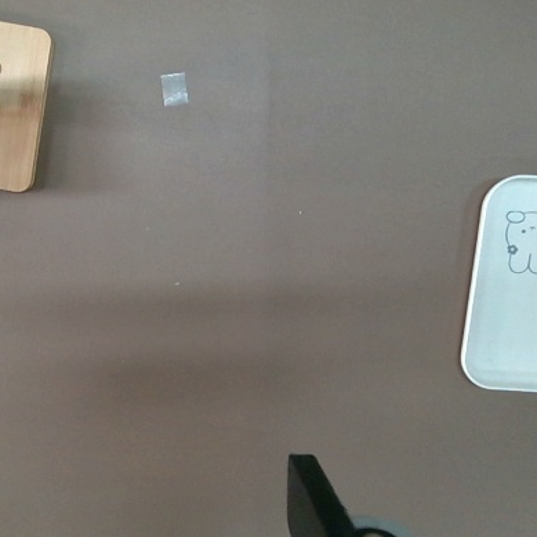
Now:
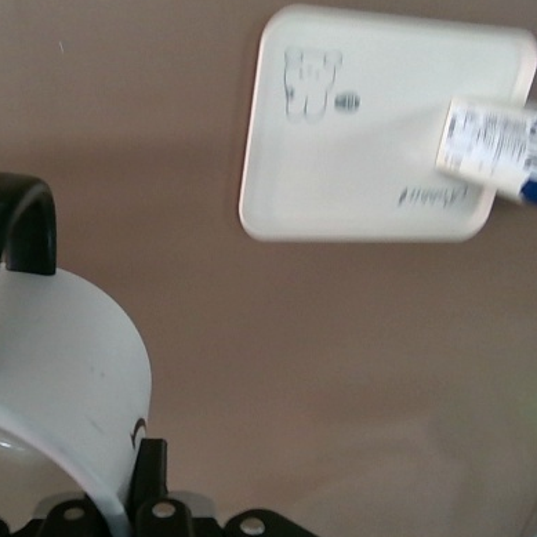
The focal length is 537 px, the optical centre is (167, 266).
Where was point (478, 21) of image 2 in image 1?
out of view
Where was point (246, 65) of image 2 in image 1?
[468, 226]
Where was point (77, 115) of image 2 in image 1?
[311, 268]
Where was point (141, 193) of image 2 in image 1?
[364, 340]
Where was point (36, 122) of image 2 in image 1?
[275, 273]
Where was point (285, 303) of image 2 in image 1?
[512, 461]
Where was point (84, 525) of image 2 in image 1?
on the gripper
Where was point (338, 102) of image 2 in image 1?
out of view
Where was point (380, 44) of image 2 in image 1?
out of view
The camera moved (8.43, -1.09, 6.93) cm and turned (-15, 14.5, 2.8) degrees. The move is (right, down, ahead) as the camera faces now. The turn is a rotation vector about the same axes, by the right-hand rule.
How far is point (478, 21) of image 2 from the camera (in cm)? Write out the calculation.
Match in image 1: out of view, so can't triangulate
Depth ≈ 52.9 cm
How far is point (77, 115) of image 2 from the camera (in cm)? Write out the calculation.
Match in image 1: (311, 268)
Lens distortion: small
Corrected for the turn = (311, 268) rotated by (15, -14.5, -2.8) degrees = (170, 122)
Shift in x = 170 - 77 = 93 px
Pixels from centre = 170 - 167 = 3 px
Depth = (focal length * move right - pixels from centre * move ahead) / shift = (537 * 8.43 - 3 * 6.93) / 93 = (4526.91 - 20.79) / 93 = 4506.12 / 93 = 48.5 cm
